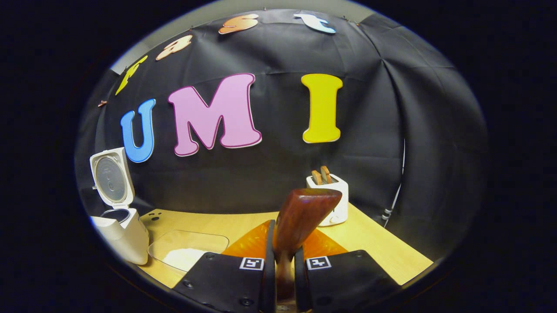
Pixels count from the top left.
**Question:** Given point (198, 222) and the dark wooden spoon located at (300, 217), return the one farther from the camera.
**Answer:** point (198, 222)

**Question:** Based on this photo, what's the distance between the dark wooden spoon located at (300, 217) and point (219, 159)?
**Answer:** about 495 mm

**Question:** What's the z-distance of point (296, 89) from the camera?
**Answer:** about 430 mm

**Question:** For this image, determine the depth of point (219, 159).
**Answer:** about 498 mm

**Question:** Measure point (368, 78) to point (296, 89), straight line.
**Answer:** about 362 mm

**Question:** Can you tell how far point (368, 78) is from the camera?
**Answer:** about 412 mm

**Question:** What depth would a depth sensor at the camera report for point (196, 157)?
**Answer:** about 478 mm

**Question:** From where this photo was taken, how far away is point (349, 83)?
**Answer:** about 429 mm

